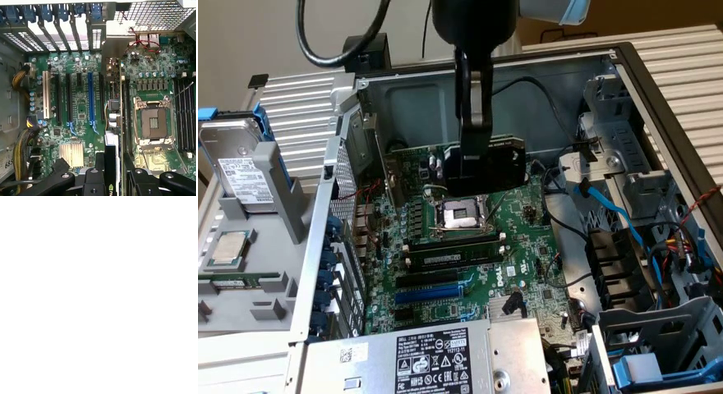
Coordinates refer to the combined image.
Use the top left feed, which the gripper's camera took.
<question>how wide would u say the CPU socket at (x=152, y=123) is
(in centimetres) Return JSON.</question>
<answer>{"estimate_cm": 7.6}</answer>
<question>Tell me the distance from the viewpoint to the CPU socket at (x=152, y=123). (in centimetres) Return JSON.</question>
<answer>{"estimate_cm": 32.3}</answer>
